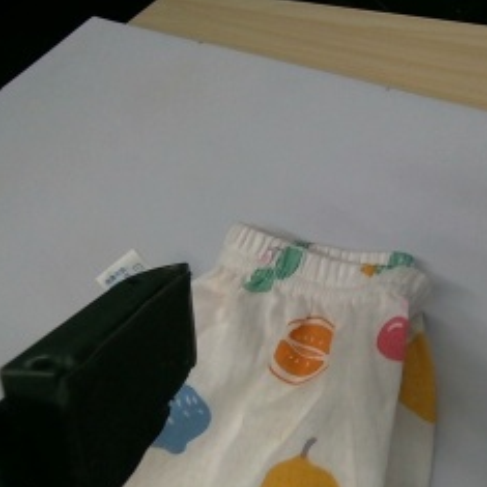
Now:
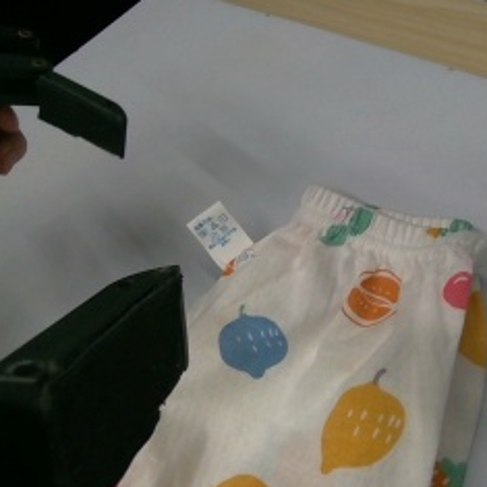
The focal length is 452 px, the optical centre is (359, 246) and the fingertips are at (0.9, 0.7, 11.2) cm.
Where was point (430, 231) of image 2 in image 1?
[364, 268]
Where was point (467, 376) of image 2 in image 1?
[414, 434]
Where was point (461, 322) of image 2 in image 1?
[398, 376]
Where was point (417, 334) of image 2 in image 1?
[350, 394]
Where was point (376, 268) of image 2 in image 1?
[306, 315]
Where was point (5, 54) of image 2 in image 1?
out of view
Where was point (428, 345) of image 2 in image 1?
[361, 407]
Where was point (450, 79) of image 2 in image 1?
[388, 99]
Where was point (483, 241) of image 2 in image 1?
[423, 276]
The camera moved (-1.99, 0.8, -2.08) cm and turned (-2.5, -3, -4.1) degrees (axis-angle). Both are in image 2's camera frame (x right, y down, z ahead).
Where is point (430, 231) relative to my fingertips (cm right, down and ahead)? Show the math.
Same point in image 1: (364, 268)
Lens distortion: small
With the camera's turn undone = (364, 268) rotated by (2.5, 3, 4.1) degrees = (387, 249)
Parallax in x = 387 - 430 = -43 px
Pixels from centre = 387 - 359 = 28 px
Depth = (focal length × move right - pixels from centre × move ahead) / parallax = (452 × (-1.99) - 28 × (-2.08)) / (-43) = (-899.48 - (-58.24)) / (-43) = -841.24 / (-43) = 19.6 cm
Right of the camera = (x - centre x) × depth / focal length = (430 - 359) × 19.6 / 452 = 3.1 cm
Down from the camera = (y - centre y) × depth / focal length = (231 - 246) × 19.6 / 452 = -0.7 cm
From the fingertips = (right, down, depth) - fingertips = (3.1, -0.7, 19.6) - (0.9, 0.7, 11.2) = (2.2, -1.4, 8.4) cm
Would closing now pinch that exact spot? no
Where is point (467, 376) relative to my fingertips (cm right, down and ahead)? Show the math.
Same point in image 1: (414, 434)
Lens distortion: small
With the camera's turn undone = (414, 434) rotated by (2.5, 3, 4.1) degrees = (424, 417)
Parallax in x = 424 - 467 = -43 px
Pixels from centre = 424 - 359 = 65 px
Depth = (focal length × move right - pixels from centre × move ahead) / parallax = (452 × (-1.99) - 65 × (-2.08)) / (-43) = (-899.48 - (-135.2)) / (-43) = -764.28 / (-43) = 17.8 cm
Right of the camera = (x - centre x) × depth / focal length = (467 - 359) × 17.8 / 452 = 4.3 cm
Down from the camera = (y - centre y) × depth / focal length = (376 - 246) × 17.8 / 452 = 5.1 cm
From the fingertips = (right, down, depth) - fingertips = (4.3, 5.1, 17.8) - (0.9, 0.7, 11.2) = (3.4, 4.4, 6.6) cm
Would closing now pinch that exact spot? no
